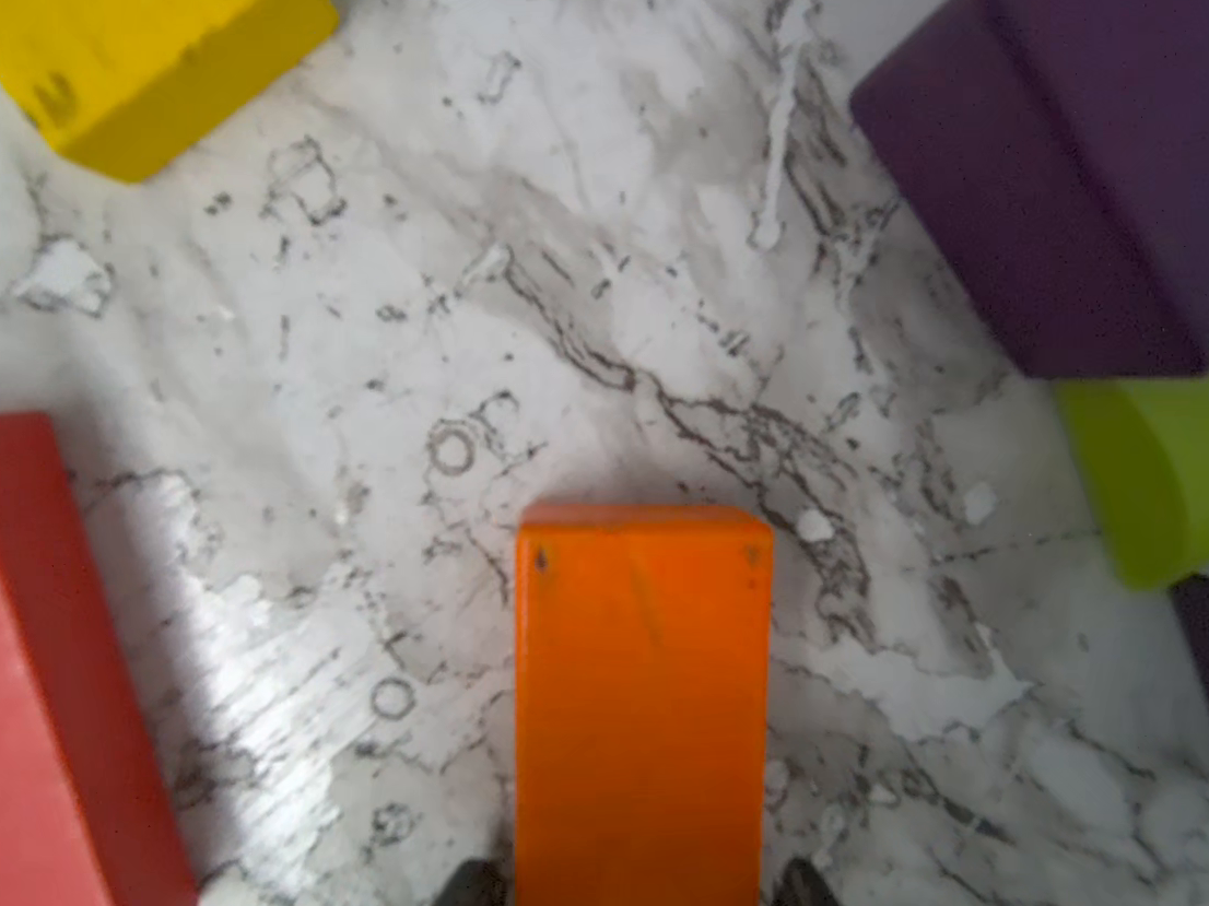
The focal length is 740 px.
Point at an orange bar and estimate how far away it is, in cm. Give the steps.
Location: (640, 753)
Endpoints: (515, 837), (760, 840)
Span in the image = sqrt((760 - 515)^2 + (840 - 837)^2) = 245 px
Actual span: about 2.8 cm
Distance from the camera = focal length * actual span / span in the image = 740 * 2.8 / 245 = 8.5 cm
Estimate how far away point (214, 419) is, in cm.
8.7
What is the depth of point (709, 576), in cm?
8.0
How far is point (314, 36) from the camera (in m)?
0.081
